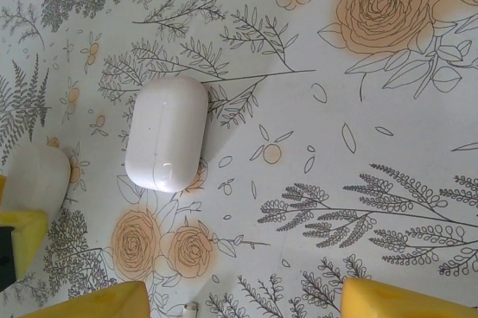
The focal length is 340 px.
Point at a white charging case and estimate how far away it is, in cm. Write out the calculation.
Position in the image: (166, 134)
Edges: (156, 189), (177, 77)
Size in pixels = √((177 - 156)² + (189 - 77)²) = 114 px
Real size ≈ 5.7 cm
Depth = focal length · real size / size in pixels = 340 · 5.7 / 114 = 17.0 cm
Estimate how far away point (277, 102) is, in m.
0.158
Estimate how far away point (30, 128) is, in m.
0.275
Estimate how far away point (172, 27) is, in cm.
20.3
